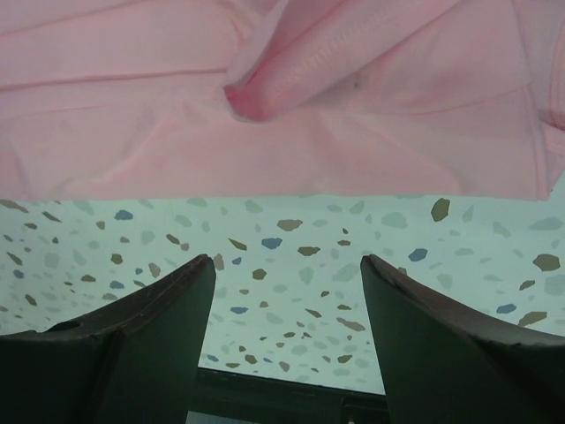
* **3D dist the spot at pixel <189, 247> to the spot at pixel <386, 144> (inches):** 8
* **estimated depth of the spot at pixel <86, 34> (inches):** 9
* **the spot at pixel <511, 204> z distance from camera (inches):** 10
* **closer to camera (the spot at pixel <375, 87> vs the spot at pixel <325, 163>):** spot at pixel <375, 87>
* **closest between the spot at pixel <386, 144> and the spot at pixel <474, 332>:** spot at pixel <474, 332>
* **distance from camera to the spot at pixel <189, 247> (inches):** 13
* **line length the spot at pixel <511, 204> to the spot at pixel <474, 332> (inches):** 9
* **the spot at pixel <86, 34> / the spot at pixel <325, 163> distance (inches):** 7
